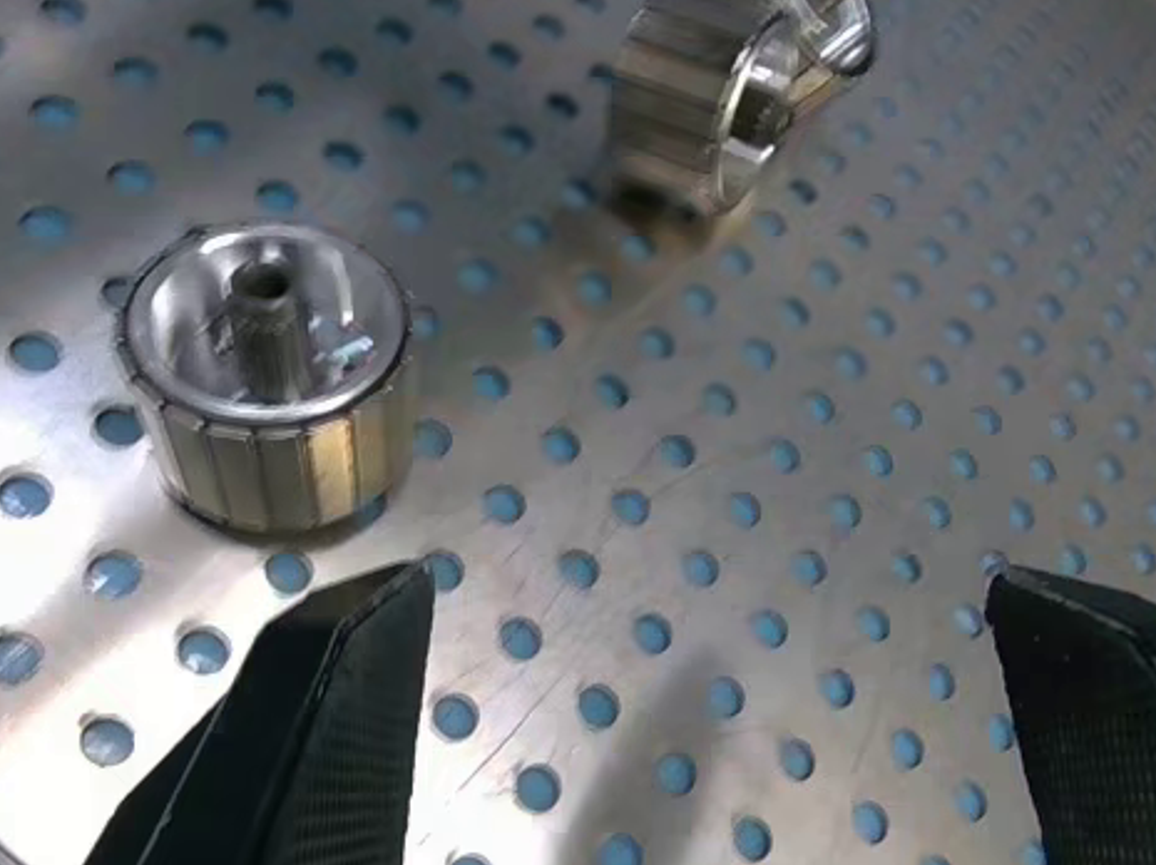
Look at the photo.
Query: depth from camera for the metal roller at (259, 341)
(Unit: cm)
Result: around 11.8 cm
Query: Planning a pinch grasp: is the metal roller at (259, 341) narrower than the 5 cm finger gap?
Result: yep
